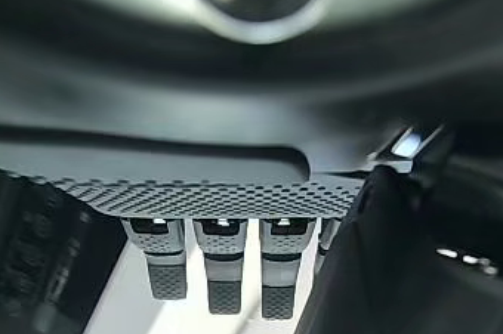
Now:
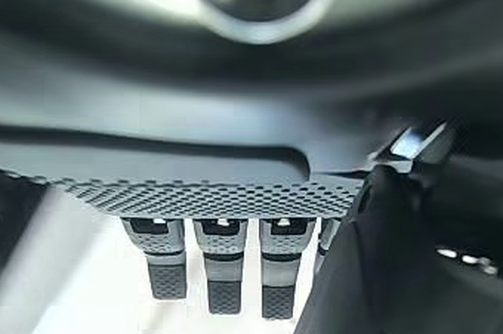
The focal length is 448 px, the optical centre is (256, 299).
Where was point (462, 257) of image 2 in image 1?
on the gripper
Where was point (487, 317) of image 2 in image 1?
on the gripper
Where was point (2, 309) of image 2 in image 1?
out of view
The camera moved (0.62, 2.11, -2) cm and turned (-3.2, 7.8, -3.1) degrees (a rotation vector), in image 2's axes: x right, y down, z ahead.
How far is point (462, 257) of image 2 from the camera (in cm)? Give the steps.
Same point in image 1: it moves with the camera, so can't triangulate
Depth ≈ 5.9 cm
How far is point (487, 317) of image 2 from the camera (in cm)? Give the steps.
Same point in image 1: it moves with the camera, so can't triangulate
Depth ≈ 5.9 cm
